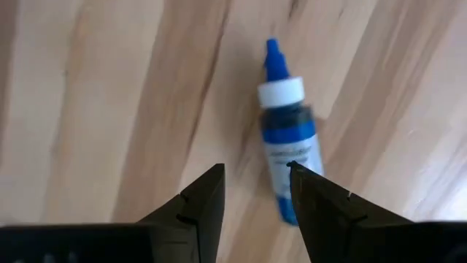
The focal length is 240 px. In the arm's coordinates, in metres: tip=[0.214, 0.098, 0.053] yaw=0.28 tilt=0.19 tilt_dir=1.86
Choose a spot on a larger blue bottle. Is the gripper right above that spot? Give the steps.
Larger blue bottle: at (288, 139)
Spot straight below the gripper: (252, 143)
Gap right in the picture ≈ 0.019 m
Gap up in the picture ≈ 0.008 m
Picture right, in the arm's axes = (cos(yaw), sin(yaw)) = (cos(0.28), sin(0.28)) = (0.961, 0.276)
Picture up, in the arm's axes = (-sin(yaw), cos(yaw)) = (-0.276, 0.961)
Move = gap right × picture right + gap up × picture up = 0.019 × (0.961, 0.276) + 0.008 × (-0.276, 0.961) = (0.016, 0.013) m
New position = tip + move = (0.214, 0.098) + (0.016, 0.013) = (0.230, 0.111) m
Length of the move = √(0.016² + 0.013²) = 0.021 m
Lined up (within 0.02 m)? 0.021 ≥ 0.02, so no
